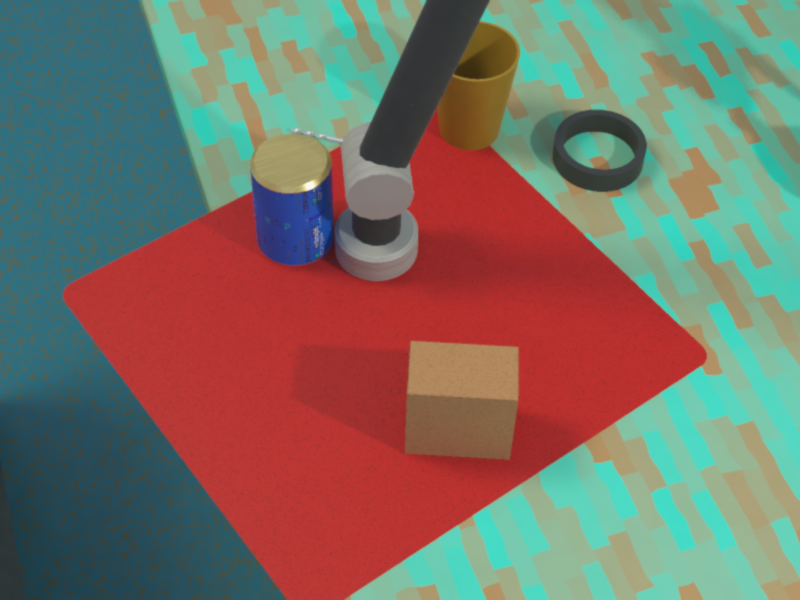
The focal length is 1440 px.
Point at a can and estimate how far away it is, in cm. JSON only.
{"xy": [293, 199], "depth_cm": 128.6}
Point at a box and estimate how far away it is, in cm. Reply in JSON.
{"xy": [461, 399], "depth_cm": 116.7}
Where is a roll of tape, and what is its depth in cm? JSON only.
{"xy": [602, 125], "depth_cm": 147.4}
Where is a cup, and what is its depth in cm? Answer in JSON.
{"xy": [479, 99], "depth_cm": 139.3}
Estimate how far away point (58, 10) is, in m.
2.72
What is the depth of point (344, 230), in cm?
134.7
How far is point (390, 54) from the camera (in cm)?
155.0
